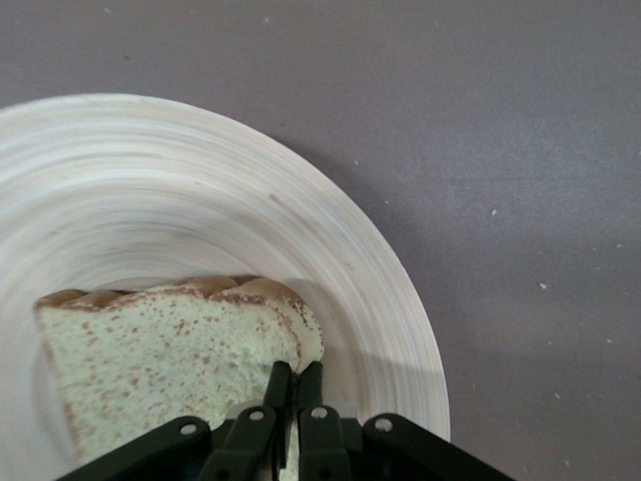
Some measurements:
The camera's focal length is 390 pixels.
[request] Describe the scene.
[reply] A slice of bread with a brown crust sits on a round, pale plate with a swirled pattern. The plate is on a grey surface scattered with a few small crumbs or specks. A black gripper reaches in from the bottom of the view, over the bread.
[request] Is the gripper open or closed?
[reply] The gripper looks closed or nearly closed.
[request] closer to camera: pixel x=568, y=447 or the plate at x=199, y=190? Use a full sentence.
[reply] In the depth comparison of pixel x=568, y=447 and the plate at x=199, y=190, the closer one is the plate at x=199, y=190.
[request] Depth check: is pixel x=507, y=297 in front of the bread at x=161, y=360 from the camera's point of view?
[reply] No.
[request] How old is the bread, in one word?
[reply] Unknown
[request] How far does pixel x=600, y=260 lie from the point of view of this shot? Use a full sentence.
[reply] The estimated depth of pixel x=600, y=260 from the camera is 7 inches.
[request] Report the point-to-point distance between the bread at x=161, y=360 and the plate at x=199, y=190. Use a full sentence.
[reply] As the crow flies, the bread at x=161, y=360 to the plate at x=199, y=190 is 3 inches.
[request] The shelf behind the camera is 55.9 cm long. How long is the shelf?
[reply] The shelf is 55.9 cm long.
